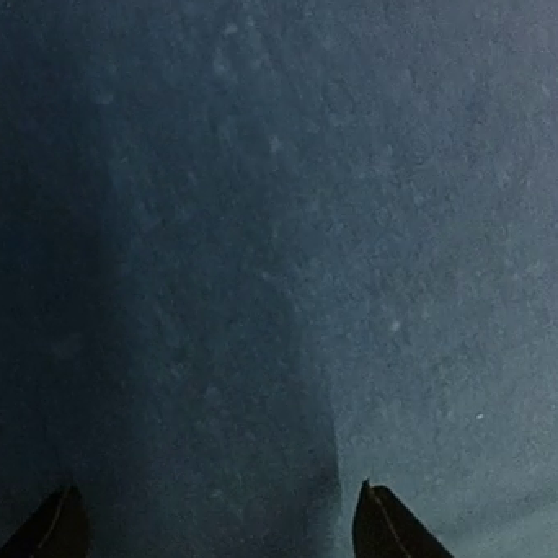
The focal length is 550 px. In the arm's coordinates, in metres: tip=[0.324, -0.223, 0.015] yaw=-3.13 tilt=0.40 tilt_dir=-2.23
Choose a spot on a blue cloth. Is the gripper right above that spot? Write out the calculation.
Blue cloth: at (216, 180)
Spot straight below the gripper: (210, 498)
Offset right in the image ≈ 0.003 m
Offset up in the image ≈ 0.061 m
Image right, in the arm's axes = (cos(yaw), sin(yaw)) = (cos(-3.13), sin(-3.13)) = (-1.000, -0.012)
Image up, in the arm's axes = (-sin(yaw), cos(yaw)) = (0.012, -1.000)
Move = offset right × image right + offset up × image up = 0.003 × (-1.000, -0.012) + 0.061 × (0.012, -1.000) = (-0.002, -0.061) m
New position = tip + move = (0.324, -0.223) + (-0.002, -0.061) = (0.322, -0.284) m
Distance to move = √((-0.002)² + (-0.061)²) = 0.061 m
Lined up (within 0.02 m)? 0.061 ≥ 0.02, so no
